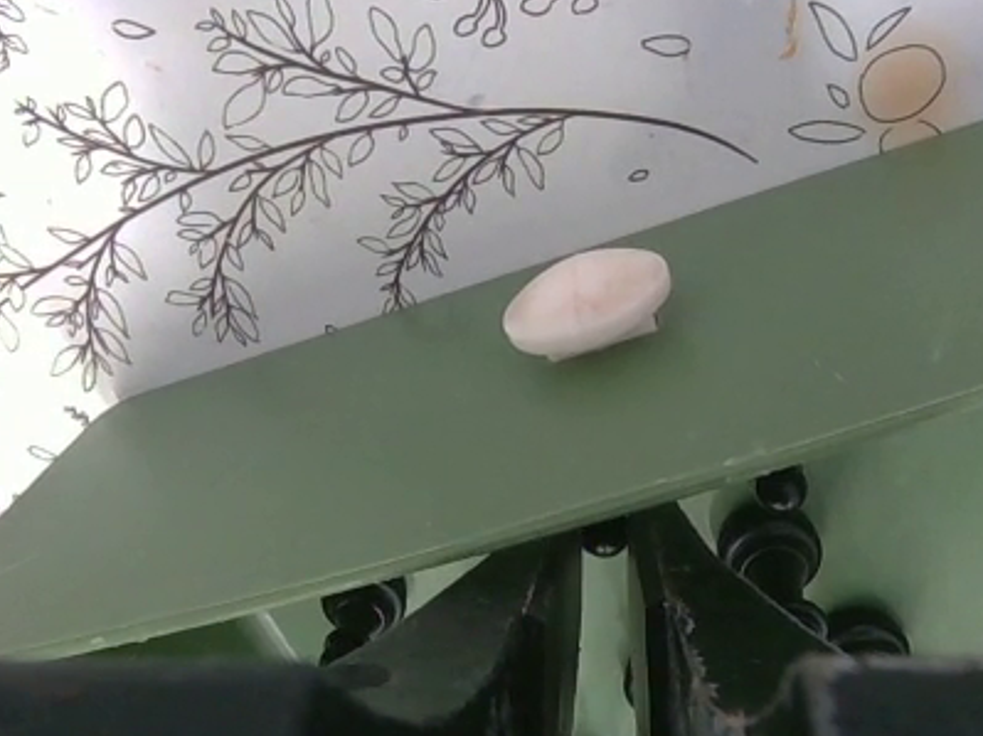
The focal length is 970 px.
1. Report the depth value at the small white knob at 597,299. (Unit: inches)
4 in
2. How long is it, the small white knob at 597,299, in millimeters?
21 mm
